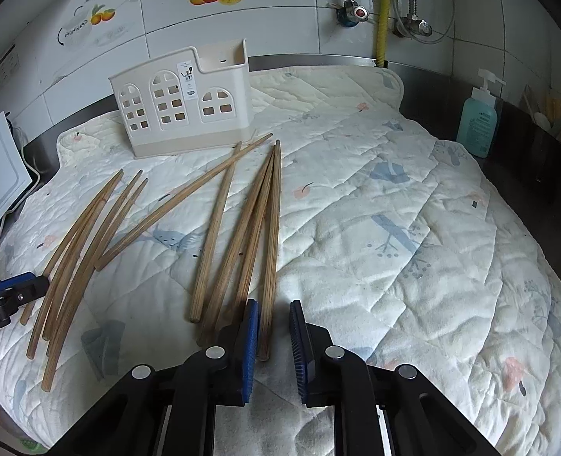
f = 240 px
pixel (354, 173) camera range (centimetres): 22.6
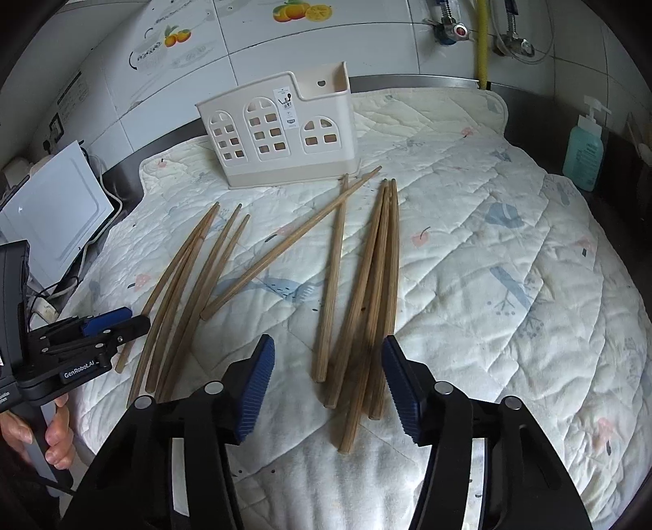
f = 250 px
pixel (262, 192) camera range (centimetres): 30.6
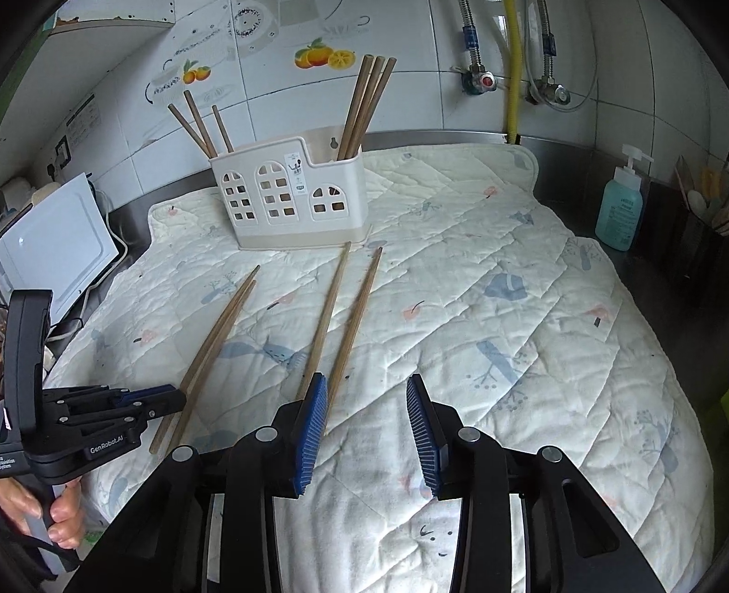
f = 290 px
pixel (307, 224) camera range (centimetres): 33.9
